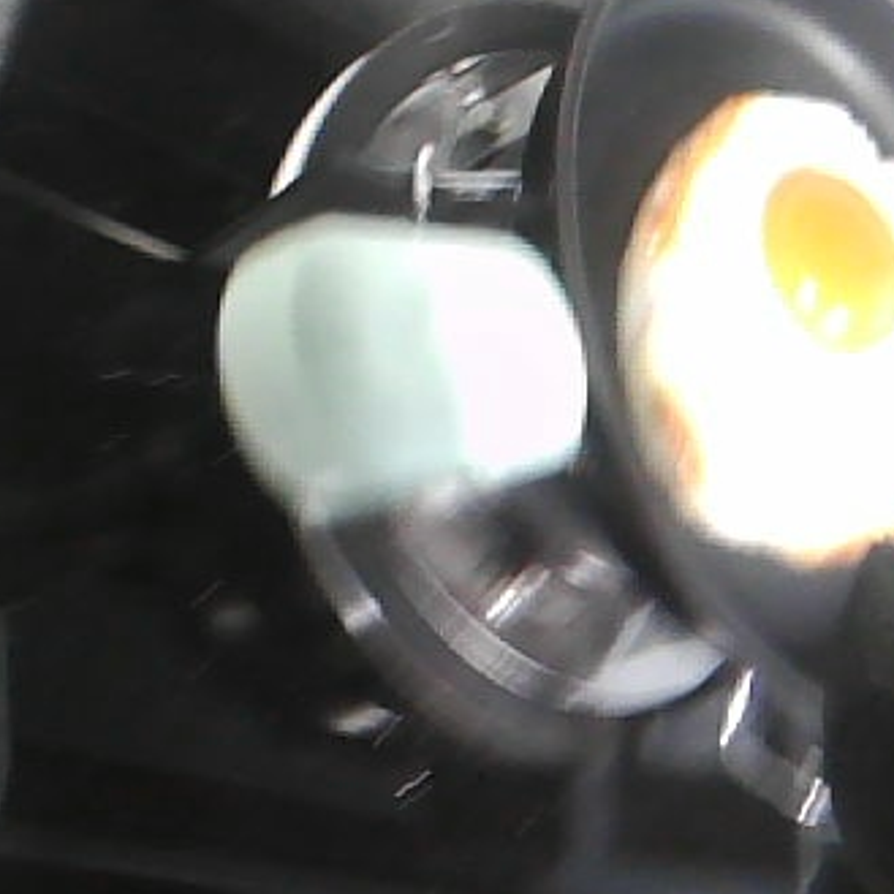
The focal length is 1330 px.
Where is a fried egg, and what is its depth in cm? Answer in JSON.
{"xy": [786, 275], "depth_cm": 26.7}
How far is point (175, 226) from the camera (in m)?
0.267
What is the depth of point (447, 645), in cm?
27.3
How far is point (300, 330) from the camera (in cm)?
14.1
